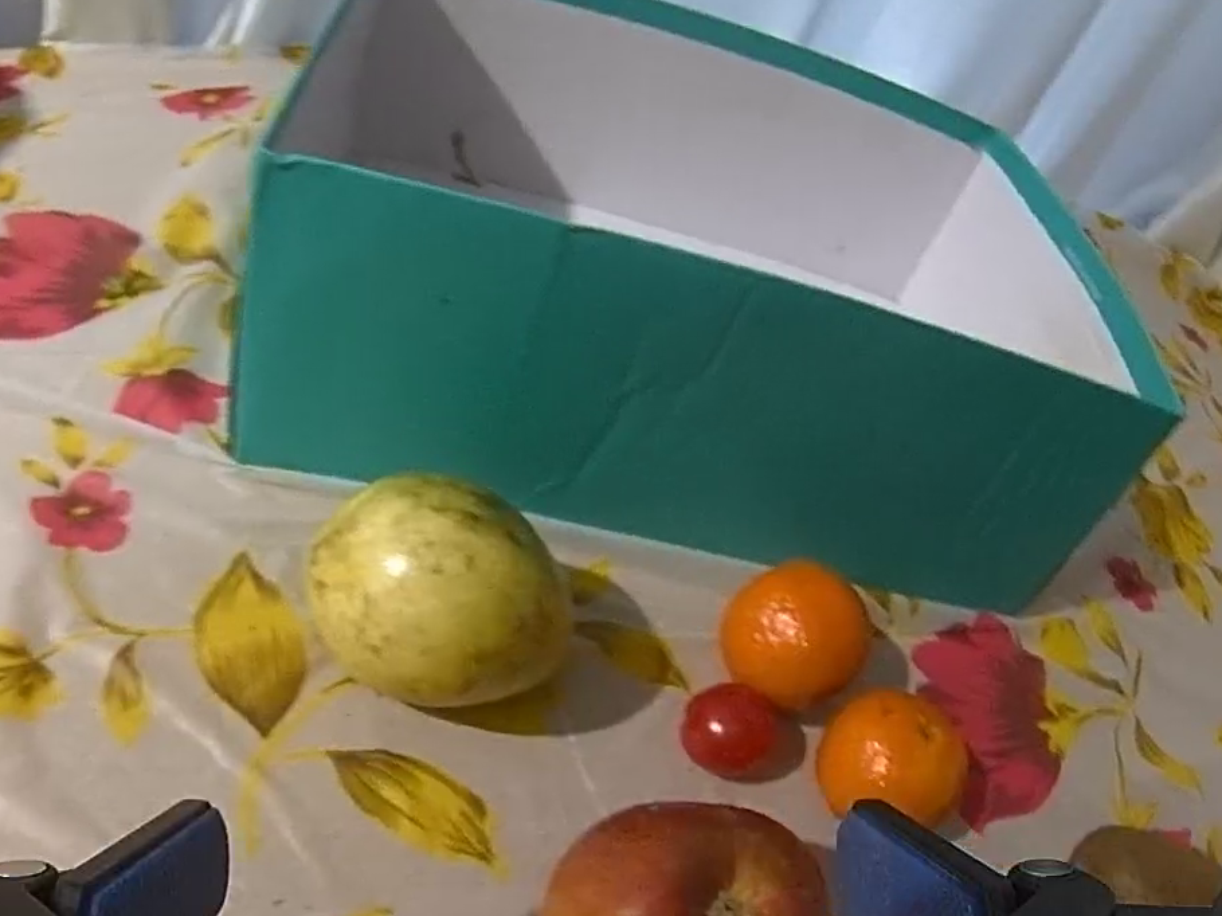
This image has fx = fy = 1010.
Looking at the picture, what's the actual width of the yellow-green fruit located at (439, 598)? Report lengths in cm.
6.2 centimetres
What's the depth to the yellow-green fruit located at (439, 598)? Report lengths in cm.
22.4 centimetres
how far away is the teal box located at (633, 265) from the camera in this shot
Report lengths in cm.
23.9 centimetres
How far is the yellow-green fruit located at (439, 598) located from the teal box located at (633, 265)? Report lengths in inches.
3.7 inches
